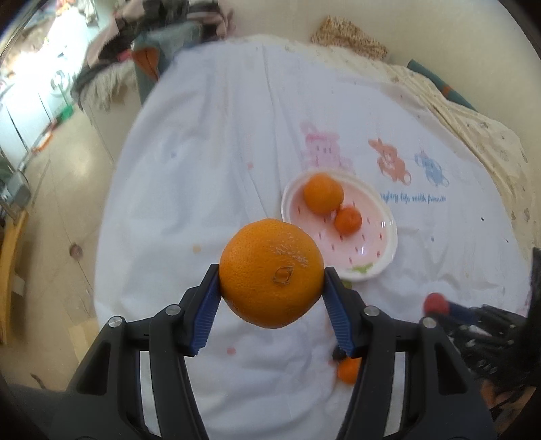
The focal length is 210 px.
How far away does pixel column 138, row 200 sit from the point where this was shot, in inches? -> around 10.2 in
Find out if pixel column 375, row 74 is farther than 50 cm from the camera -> yes
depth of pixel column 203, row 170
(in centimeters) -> around 30.7 cm
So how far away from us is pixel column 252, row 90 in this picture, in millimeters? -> around 450 mm
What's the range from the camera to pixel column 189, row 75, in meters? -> around 0.352 m
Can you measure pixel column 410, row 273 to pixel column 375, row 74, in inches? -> around 39.1 in
